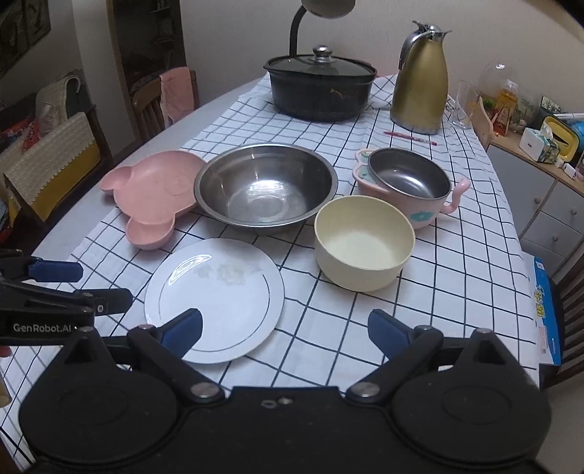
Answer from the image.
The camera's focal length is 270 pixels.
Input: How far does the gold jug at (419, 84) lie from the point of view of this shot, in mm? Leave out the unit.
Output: 482
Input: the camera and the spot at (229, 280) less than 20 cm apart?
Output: No
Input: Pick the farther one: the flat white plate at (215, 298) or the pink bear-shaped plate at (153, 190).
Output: pink bear-shaped plate
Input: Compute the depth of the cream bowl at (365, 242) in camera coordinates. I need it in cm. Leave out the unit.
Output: 32.6
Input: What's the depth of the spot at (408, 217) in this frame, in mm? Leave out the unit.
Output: 312
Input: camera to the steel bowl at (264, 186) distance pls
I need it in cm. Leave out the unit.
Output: 40.3
